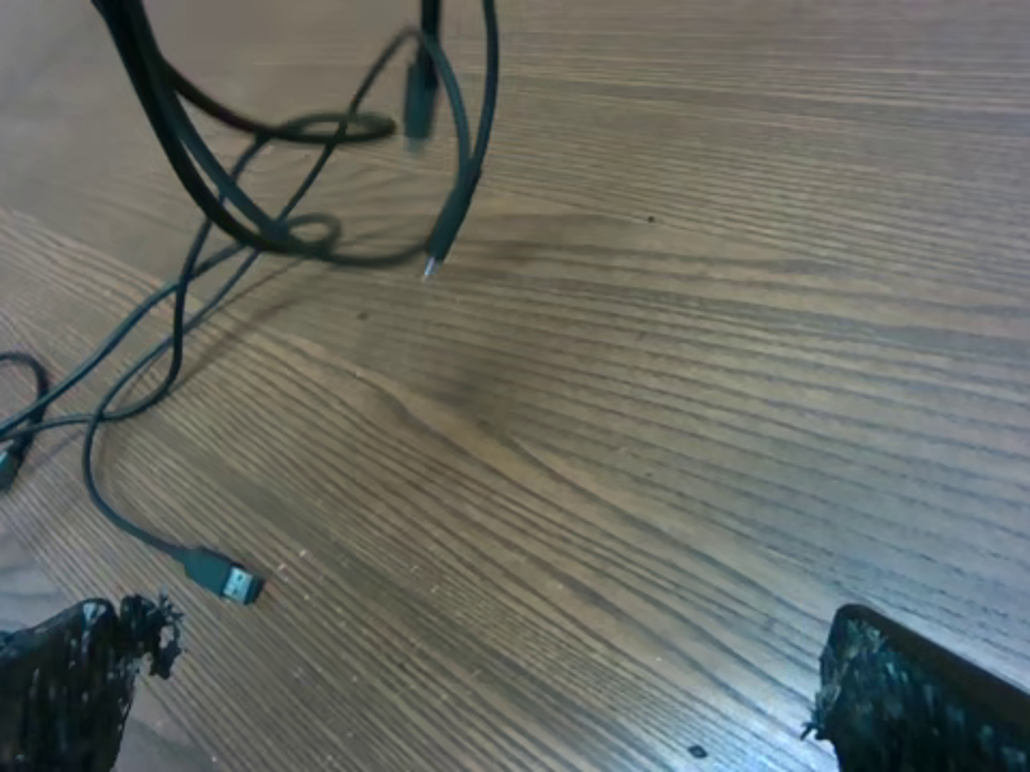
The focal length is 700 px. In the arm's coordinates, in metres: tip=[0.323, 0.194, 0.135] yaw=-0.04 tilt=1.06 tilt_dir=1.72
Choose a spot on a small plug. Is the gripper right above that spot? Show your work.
Small plug: at (209, 569)
Spot straight below the gripper: (644, 754)
Offset right in the picture ≈ -0.180 m
Offset up in the picture ≈ 0.077 m
Picture right, in the arm's axes = (cos(yaw), sin(yaw)) = (cos(-0.04), sin(-0.04)) = (0.999, -0.040)
Picture up, in the arm's axes = (-sin(yaw), cos(yaw)) = (0.040, 0.999)
Move = offset right * picture right + offset up * picture up = -0.180 * (0.999, -0.040) + 0.077 * (0.040, 0.999) = (-0.177, 0.084) m
New position = tip + move = (0.323, 0.194) + (-0.177, 0.084) = (0.146, 0.278) m
Length of the move = sqrt((-0.177)^2 + 0.084^2) = 0.196 m
Lined up (within 0.02 m)? 0.196 >= 0.02, so no
